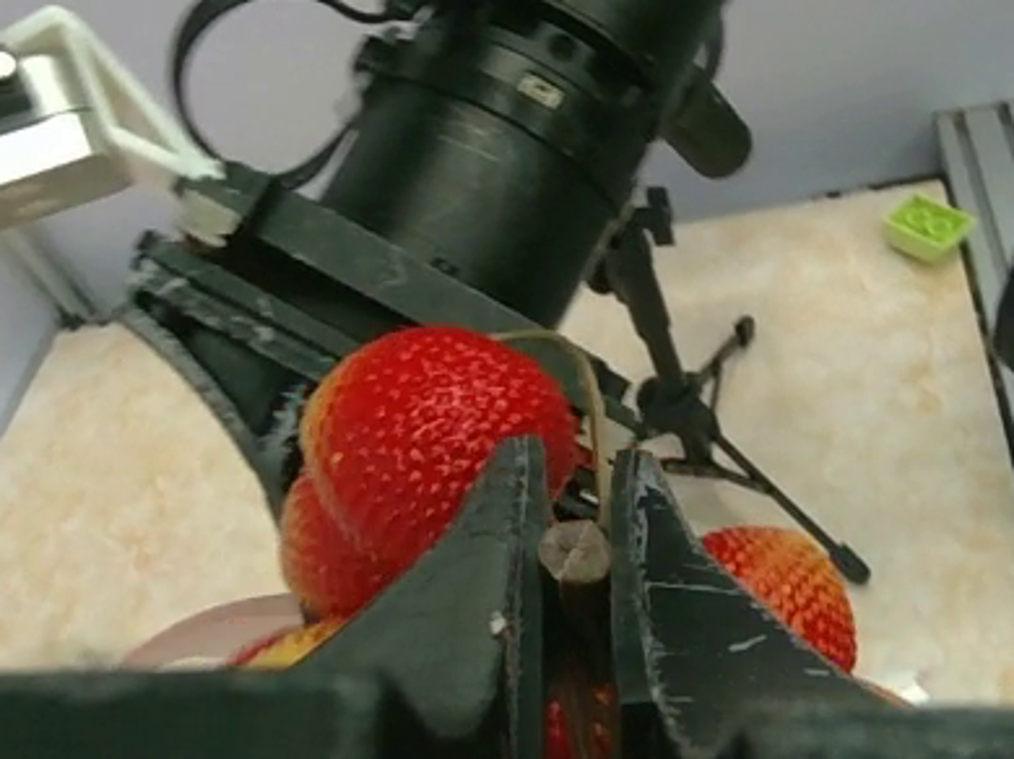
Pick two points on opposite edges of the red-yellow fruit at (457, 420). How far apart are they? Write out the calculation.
True size ≈ 3.5 cm
Endpoints: (321, 491), (548, 374)
Size in the image = √((548 − 321)² + (491 − 374)²) = 255 px
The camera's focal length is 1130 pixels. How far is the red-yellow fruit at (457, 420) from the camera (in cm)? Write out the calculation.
Distance = focal length × true size / size in the image = 1130 × 3.5 / 255 = 15.5 cm
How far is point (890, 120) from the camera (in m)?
0.799
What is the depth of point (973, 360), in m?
0.639
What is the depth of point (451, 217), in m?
0.209
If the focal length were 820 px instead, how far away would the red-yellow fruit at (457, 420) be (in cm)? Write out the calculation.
Distance = focal length × true size / size in the image = 820 × 3.5 / 255 = 11.3 cm
